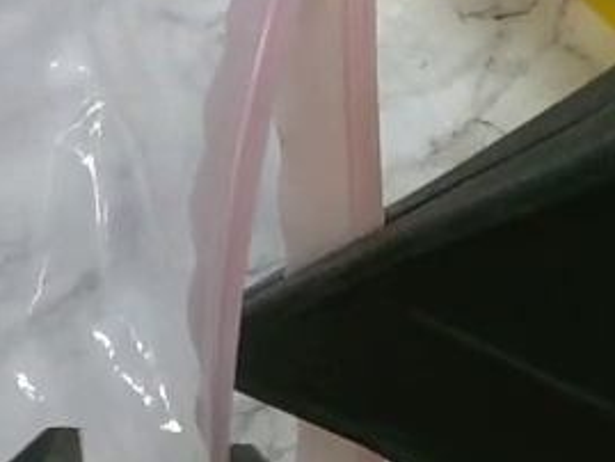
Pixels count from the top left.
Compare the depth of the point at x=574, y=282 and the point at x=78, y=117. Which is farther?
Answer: the point at x=78, y=117
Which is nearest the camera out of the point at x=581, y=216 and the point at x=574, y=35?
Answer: the point at x=581, y=216
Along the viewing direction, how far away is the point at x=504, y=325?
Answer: approximately 0.114 metres
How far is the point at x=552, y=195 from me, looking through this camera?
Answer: approximately 0.101 metres
